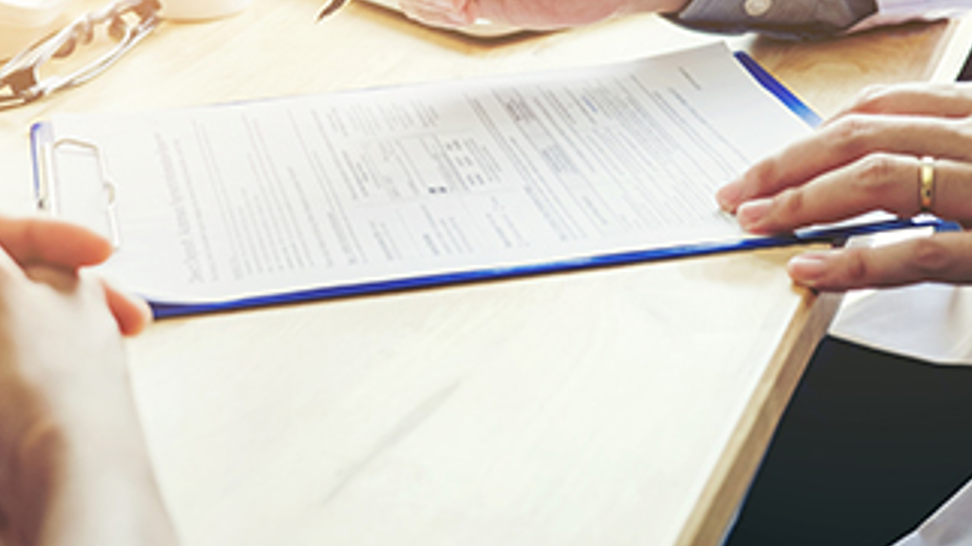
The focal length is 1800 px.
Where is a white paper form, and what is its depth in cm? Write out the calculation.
Location: (415, 176)
Opposite edges: (58, 212), (807, 128)
Apparent size = sqrt((807 - 58)^2 + (212 - 128)^2) = 754 px
Actual size ≈ 27.6 cm
Depth = focal length * actual size / apparent size = 1800 * 27.6 / 754 = 65.9 cm
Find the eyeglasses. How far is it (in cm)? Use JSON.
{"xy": [64, 43], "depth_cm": 75.9}
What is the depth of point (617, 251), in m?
0.615
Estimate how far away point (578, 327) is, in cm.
58.4
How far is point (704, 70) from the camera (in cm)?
75.4
